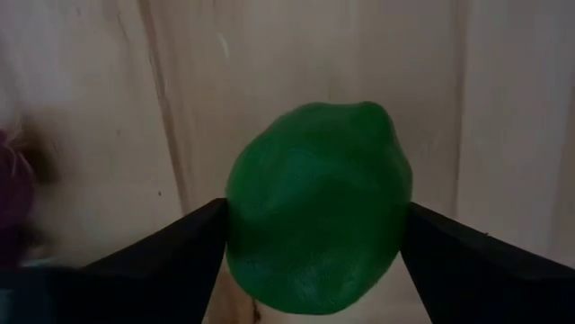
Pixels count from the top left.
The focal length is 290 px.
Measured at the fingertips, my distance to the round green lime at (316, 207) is 0.022m.
